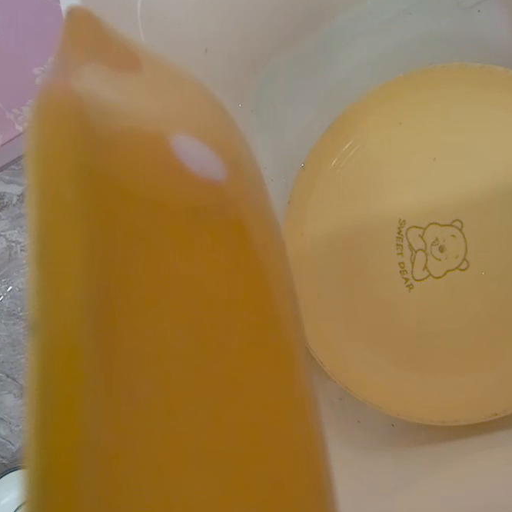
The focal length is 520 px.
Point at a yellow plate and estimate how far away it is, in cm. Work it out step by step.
Location: (456, 217)
Edges: (422, 69), (499, 416)
Size in pixels = sqrt((499 - 422)^2 + (416 - 69)^2) = 355 px
Physical size: about 19.3 cm
Depth = focal length * physical size / size in pixels = 520 * 19.3 / 355 = 28.3 cm
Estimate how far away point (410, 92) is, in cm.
31.7
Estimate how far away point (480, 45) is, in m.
0.346
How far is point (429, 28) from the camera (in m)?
0.362
